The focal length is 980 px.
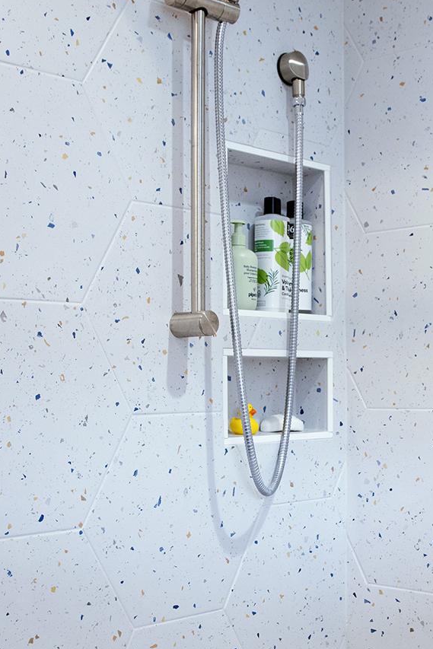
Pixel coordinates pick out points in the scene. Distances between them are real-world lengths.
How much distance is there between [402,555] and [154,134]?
90cm

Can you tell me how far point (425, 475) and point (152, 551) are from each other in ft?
1.82

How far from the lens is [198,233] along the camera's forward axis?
1.59 meters

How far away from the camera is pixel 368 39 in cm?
196

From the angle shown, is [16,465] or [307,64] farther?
[307,64]

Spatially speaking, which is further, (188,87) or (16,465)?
(188,87)

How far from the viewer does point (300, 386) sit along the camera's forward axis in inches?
78.6

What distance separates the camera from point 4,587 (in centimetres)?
137

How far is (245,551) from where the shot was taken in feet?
5.68

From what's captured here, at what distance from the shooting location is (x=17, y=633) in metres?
1.38

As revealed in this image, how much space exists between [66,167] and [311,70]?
2.17ft

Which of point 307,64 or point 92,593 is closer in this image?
point 92,593

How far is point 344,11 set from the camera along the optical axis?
201 centimetres

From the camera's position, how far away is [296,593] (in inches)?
71.6

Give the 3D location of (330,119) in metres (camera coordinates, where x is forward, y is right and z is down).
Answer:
(1.97, 0.23, -0.41)

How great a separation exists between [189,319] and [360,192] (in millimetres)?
579

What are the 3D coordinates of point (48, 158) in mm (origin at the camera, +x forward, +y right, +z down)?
(1466, -245, -243)

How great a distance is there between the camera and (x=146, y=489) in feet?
5.15

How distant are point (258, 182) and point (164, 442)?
1.97 ft

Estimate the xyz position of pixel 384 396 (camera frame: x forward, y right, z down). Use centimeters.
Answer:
(189, 33, 14)

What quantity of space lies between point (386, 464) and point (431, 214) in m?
0.49
